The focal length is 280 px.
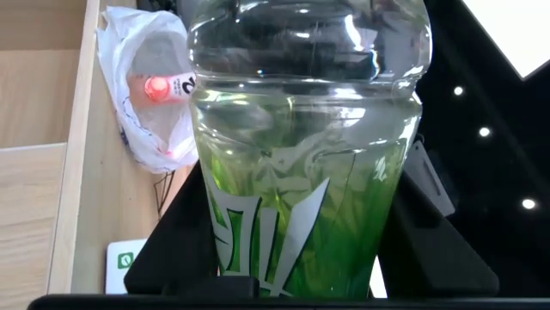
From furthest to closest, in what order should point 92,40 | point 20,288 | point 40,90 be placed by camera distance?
point 40,90 → point 92,40 → point 20,288

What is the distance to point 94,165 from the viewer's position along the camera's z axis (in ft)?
1.148

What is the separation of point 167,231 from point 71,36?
1190 mm

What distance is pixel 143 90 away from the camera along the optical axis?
0.558m

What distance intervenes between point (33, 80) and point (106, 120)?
2.479 feet

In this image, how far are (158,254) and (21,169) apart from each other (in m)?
0.339

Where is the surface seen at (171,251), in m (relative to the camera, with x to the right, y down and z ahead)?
(-0.027, 0.025, 0.074)

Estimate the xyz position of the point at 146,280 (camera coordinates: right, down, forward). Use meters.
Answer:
(-0.031, 0.030, 0.067)

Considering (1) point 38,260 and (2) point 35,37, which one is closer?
(1) point 38,260

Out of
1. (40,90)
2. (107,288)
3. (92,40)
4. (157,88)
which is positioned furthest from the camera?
(40,90)

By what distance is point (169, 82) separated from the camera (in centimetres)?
57.7

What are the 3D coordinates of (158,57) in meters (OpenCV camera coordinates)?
(-0.251, -0.209, 0.607)

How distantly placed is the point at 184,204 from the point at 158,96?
21.06 inches

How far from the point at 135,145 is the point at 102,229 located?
179mm

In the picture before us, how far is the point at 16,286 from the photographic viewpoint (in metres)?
0.250

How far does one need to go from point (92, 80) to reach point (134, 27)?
6.55 inches

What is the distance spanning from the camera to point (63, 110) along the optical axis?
0.866m

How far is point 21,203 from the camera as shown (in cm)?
28.7

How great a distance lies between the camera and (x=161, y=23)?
54.1cm

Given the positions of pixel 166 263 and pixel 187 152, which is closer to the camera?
pixel 166 263

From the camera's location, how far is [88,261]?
296 millimetres

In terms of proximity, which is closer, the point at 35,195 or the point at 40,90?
the point at 35,195

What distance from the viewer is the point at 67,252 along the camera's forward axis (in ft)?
0.882
